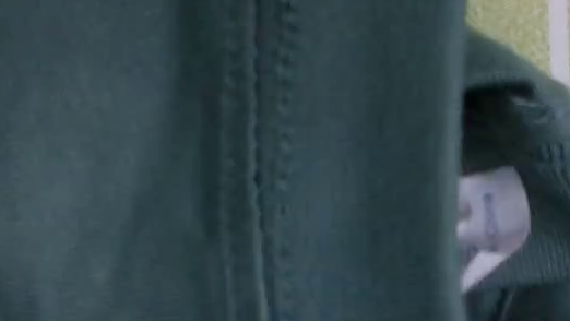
1. How far does the camera sit from the spot at <171, 260>, in millimetres?
129 millimetres
2. How far does the camera sit from the spot at <67, 108>, in millimetres?
132 millimetres
3. How far does the camera sit from the spot at <550, 198>, in millimetres?
126 millimetres
